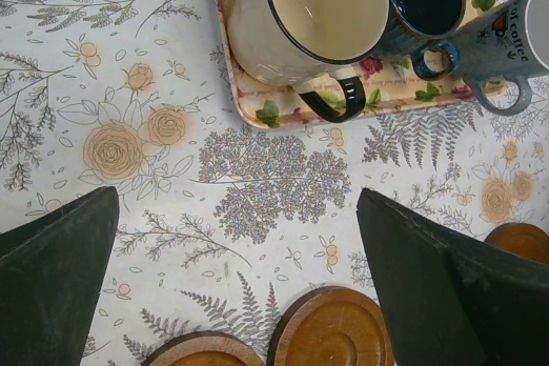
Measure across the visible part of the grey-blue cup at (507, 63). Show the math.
Physical span ~ 8.3 cm
Opposite edges: (480, 15), (530, 102)
Span in the image = sqrt((530 - 480)**2 + (102 - 15)**2) = 100 px
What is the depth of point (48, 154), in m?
0.27
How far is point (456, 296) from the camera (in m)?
0.08
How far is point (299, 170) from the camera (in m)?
0.33
